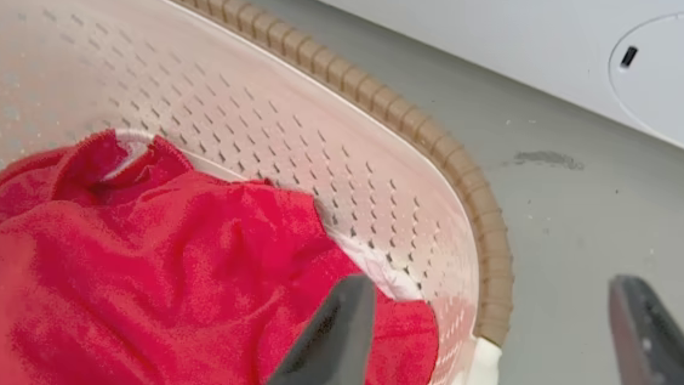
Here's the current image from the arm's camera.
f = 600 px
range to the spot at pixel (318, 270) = 354 millimetres.
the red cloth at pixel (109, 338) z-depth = 311 millimetres.
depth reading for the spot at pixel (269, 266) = 358 millimetres.
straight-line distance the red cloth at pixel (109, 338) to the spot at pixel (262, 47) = 157 millimetres.
